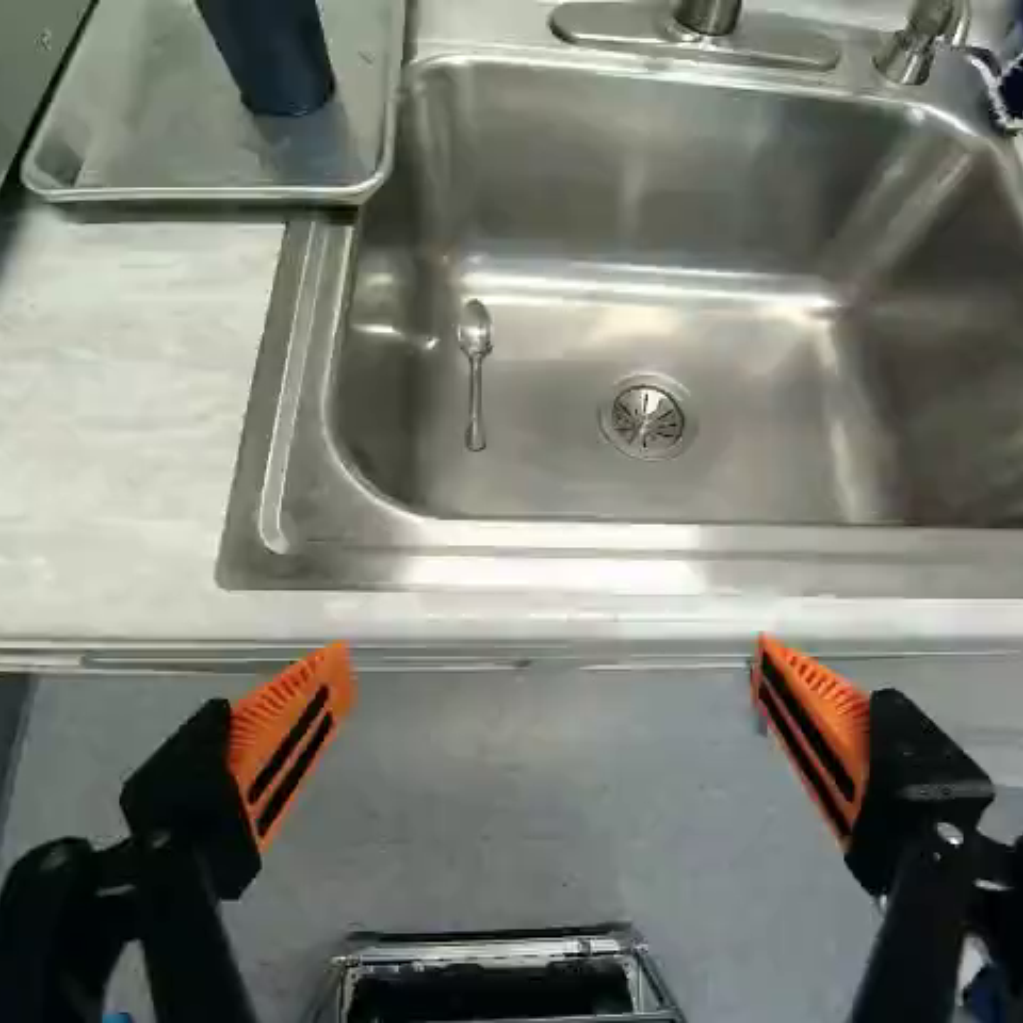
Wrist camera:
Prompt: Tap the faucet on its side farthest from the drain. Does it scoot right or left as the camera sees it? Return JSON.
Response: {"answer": "left"}

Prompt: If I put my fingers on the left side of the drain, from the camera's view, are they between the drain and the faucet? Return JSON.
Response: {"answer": "no"}

